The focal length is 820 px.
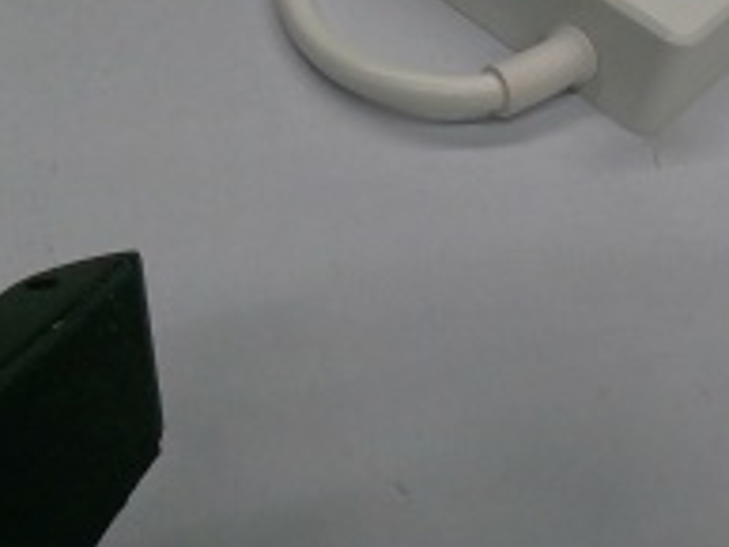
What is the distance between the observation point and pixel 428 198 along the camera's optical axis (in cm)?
14.7

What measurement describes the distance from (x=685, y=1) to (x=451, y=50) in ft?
0.158

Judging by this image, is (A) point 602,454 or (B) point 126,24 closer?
(A) point 602,454

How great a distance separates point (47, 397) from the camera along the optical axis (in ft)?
0.248

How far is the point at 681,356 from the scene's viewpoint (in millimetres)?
130

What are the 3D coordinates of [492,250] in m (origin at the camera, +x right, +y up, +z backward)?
(0.023, 0.004, -0.141)

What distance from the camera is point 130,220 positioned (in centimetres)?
14.4

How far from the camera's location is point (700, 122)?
15.9 centimetres

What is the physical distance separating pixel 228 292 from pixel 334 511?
40 mm

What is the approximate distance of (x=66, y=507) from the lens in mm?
78

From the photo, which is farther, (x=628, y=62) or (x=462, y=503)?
(x=628, y=62)

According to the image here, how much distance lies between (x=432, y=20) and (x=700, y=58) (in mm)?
57

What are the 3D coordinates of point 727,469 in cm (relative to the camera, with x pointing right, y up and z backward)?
(5.6, -3.1, -12.0)

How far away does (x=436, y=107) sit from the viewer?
151mm

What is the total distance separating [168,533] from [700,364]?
0.085 metres

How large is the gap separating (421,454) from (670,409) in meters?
0.041

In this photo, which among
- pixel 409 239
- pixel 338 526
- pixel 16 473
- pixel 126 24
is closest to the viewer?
pixel 16 473

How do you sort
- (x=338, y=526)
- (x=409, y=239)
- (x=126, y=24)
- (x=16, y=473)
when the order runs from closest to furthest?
(x=16, y=473)
(x=338, y=526)
(x=409, y=239)
(x=126, y=24)

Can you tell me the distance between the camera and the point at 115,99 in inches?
6.23

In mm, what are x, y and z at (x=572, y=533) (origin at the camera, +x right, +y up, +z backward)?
(30, -38, -115)

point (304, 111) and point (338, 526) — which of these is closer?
point (338, 526)

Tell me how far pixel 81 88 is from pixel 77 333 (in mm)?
92

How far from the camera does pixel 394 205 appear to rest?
146 mm
